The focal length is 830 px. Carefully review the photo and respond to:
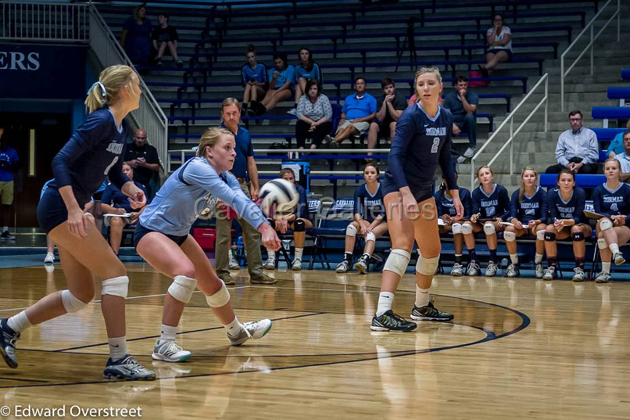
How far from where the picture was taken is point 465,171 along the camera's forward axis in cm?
1408

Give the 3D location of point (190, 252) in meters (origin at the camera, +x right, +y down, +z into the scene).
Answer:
(-0.73, 0.25, 4.85)

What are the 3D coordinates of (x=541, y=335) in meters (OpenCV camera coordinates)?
(1.54, 0.86, 5.63)

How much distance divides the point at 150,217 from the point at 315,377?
1.38m

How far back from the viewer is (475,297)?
8227mm

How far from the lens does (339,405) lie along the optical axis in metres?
3.52

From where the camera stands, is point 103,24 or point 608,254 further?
point 103,24

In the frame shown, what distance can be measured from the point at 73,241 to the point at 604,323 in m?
4.17

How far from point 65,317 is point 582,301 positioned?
4.81 metres

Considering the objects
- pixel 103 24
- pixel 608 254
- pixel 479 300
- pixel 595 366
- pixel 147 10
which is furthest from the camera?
pixel 147 10

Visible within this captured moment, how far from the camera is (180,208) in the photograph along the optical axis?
4.74 m

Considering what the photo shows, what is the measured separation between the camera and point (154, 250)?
4613 mm

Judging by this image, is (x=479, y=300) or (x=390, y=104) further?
(x=390, y=104)

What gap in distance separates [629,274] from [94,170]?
9.48 metres

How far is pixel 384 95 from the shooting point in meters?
14.8

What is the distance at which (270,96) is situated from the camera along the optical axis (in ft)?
56.2

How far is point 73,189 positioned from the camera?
4.19 metres

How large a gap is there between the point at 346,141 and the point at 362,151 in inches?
78.9

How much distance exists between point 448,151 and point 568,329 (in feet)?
5.12

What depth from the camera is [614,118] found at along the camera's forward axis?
44.6 ft

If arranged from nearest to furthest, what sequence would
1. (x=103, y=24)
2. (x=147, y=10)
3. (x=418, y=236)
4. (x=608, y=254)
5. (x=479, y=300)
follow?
(x=418, y=236) → (x=479, y=300) → (x=608, y=254) → (x=103, y=24) → (x=147, y=10)

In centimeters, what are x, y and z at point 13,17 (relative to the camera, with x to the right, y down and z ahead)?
(-625, -399, 1717)

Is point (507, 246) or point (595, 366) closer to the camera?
point (595, 366)
